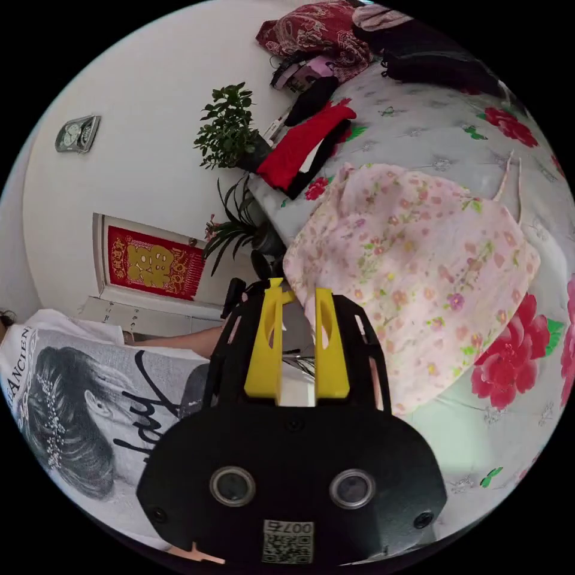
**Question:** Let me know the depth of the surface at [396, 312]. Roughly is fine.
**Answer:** 18 centimeters

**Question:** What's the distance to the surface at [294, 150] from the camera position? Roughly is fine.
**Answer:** 38 centimeters

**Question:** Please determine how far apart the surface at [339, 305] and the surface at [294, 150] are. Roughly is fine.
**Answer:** 51 centimeters

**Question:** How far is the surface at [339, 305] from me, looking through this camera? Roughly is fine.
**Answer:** 10 centimeters

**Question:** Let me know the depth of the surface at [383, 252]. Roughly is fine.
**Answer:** 21 centimeters

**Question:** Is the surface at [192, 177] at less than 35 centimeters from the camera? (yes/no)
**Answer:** no

